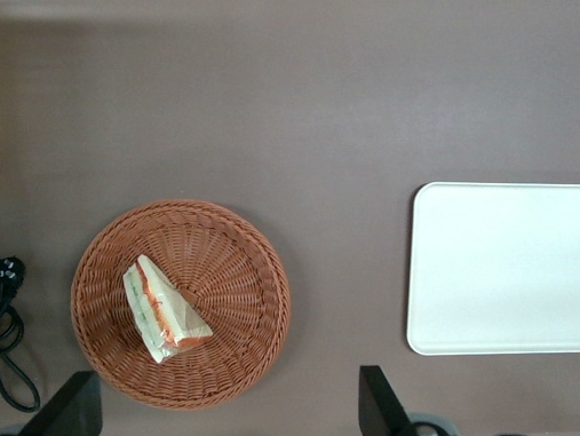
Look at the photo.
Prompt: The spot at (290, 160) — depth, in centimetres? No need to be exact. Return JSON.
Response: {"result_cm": 64}

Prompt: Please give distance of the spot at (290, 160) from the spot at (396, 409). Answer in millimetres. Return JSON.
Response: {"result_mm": 539}

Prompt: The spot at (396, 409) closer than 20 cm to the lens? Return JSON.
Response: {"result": true}

